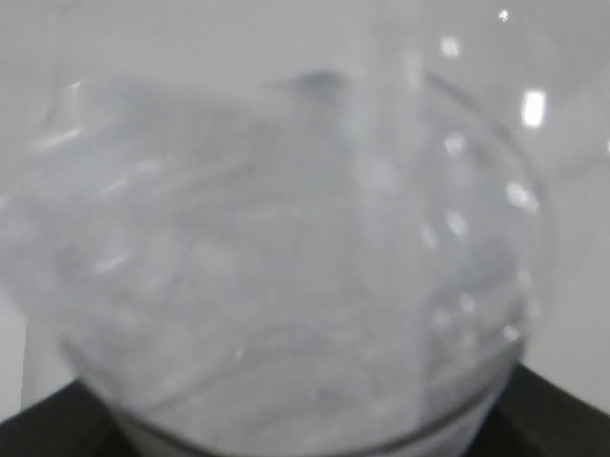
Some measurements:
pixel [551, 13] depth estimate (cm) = 32.6
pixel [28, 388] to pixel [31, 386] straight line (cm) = 0.5
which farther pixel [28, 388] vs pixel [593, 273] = pixel [28, 388]
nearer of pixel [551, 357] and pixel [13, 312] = pixel [551, 357]
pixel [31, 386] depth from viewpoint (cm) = 40.1
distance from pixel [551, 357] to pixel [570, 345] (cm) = 1.3
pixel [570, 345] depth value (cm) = 28.1
